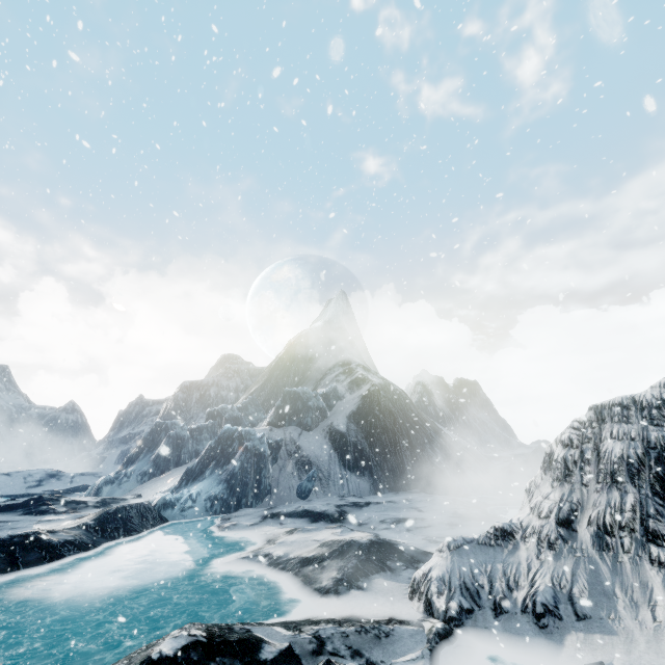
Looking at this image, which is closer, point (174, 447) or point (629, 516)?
point (629, 516)

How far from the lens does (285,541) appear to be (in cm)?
1319

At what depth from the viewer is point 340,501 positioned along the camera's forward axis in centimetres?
2192

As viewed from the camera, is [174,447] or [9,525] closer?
[9,525]

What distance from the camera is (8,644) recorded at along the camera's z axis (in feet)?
24.2

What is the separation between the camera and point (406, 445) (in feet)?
97.3

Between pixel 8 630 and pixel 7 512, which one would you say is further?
pixel 7 512

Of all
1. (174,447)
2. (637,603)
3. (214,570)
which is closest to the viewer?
(637,603)

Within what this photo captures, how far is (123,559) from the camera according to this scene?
13.6 m

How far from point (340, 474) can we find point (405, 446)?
6.74 metres

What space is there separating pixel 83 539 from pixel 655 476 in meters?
20.3

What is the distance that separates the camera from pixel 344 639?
610cm

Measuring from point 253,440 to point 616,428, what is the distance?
81.4 ft

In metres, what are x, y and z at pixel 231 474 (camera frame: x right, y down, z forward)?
(-7.36, 10.30, 24.14)

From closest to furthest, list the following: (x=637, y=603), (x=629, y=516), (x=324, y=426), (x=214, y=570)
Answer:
(x=637, y=603), (x=629, y=516), (x=214, y=570), (x=324, y=426)

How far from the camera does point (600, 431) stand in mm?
9414

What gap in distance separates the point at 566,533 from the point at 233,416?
40312 mm

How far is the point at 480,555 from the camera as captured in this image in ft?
28.0

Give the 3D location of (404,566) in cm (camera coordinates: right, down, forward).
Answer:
(214, 695, 987)

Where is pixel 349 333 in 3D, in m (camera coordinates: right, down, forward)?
(3.10, 0.09, 60.09)

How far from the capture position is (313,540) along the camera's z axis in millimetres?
12875

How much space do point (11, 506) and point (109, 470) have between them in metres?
59.4

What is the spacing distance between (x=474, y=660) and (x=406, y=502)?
54.0ft
